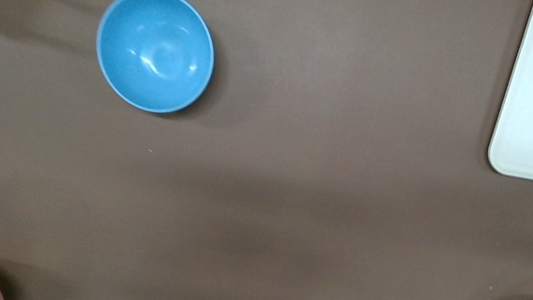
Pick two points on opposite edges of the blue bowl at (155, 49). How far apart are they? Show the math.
Real span ≈ 13.4 cm
Opposite edges: (97, 50), (213, 50)
Span in the image = 213 − 97 = 116 px
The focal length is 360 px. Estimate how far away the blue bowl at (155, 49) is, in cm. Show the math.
Distance = focal length × real span / span in the image = 360 × 13.4 / 116 = 41.6 cm
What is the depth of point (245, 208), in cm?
52.2
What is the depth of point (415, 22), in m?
0.463
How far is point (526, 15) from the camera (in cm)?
46.3
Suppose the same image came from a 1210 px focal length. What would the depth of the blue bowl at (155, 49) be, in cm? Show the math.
Distance = focal length × real span / span in the image = 1210 × 13.4 / 116 = 139.8 cm
